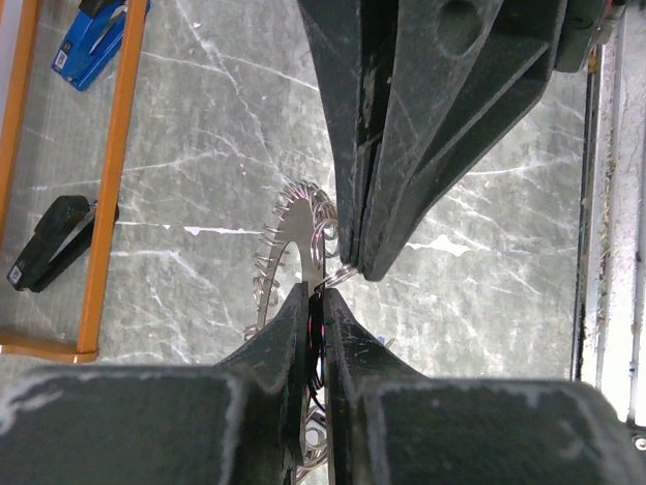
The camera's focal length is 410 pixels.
As the crow flies, point (60, 55) to the black stapler near (49, 241) is 23.5 cm.
Of point (516, 134) and point (60, 55), the one farther from the camera is point (60, 55).
The camera is separated from the black stapler near (49, 241) by 46.7 cm.
